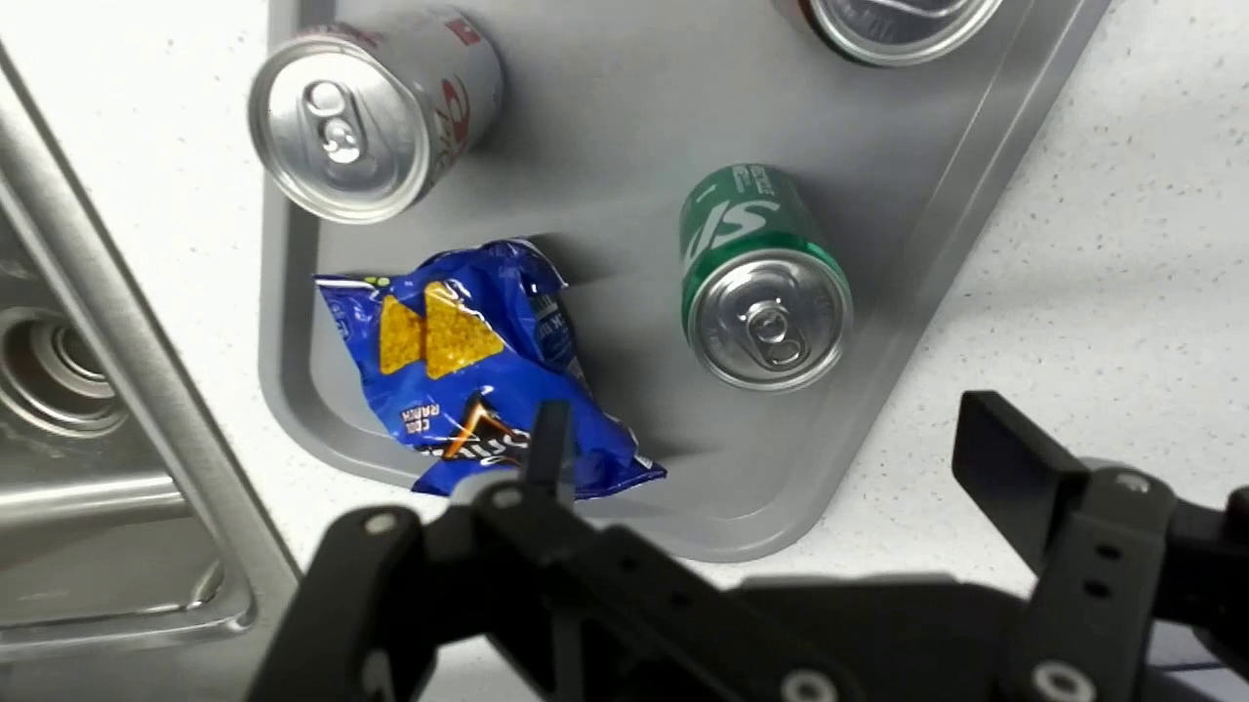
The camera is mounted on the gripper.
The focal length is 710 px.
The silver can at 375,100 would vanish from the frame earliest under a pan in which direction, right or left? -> Right
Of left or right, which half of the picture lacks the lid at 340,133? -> Right
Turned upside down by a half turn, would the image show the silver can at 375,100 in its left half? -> No
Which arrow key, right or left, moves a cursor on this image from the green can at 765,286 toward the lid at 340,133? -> Left
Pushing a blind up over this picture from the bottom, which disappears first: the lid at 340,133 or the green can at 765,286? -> The green can
